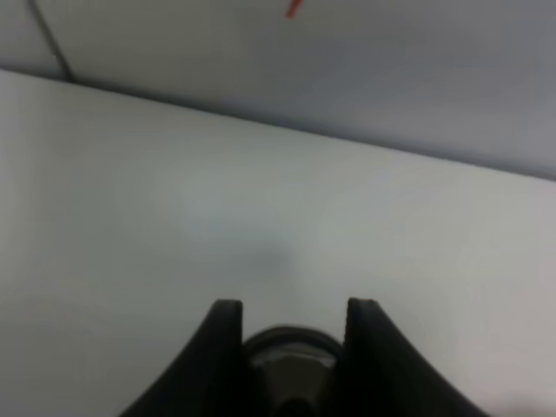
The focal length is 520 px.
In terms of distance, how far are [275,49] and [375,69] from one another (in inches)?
1.27

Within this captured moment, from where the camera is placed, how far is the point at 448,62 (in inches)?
6.30

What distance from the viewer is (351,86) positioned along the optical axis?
0.178 metres

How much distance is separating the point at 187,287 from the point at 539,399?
0.119 metres

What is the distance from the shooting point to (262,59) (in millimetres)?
171

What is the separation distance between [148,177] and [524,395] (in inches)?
5.60

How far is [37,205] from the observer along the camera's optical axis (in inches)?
6.72

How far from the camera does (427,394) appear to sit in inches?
3.18

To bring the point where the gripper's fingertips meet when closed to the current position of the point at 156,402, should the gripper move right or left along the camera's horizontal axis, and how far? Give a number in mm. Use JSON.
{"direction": "left", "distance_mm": 22}

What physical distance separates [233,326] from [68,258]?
0.281 feet

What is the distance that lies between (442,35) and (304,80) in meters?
0.048

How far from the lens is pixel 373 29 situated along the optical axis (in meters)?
0.150

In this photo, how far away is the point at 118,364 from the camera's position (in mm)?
157

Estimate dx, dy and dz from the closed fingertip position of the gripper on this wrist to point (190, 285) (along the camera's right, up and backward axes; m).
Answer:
(-0.032, 0.007, -0.047)

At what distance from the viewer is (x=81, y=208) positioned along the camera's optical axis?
0.563 feet

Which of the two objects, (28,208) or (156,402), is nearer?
(156,402)

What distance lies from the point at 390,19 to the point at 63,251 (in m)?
0.121

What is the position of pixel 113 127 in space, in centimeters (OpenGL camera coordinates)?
(-5.6, 2.9, -18.2)

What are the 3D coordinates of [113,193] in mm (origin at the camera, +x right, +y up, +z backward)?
(-54, 6, -174)

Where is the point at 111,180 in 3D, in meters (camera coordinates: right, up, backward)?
(-0.055, 0.011, -0.176)

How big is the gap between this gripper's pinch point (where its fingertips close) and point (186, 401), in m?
0.045

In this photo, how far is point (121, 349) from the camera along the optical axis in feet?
0.519

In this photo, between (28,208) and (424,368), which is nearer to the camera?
(424,368)

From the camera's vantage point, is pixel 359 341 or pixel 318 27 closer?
pixel 359 341

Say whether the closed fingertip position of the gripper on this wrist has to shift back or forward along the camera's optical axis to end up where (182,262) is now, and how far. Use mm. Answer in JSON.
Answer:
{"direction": "forward", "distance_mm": 49}
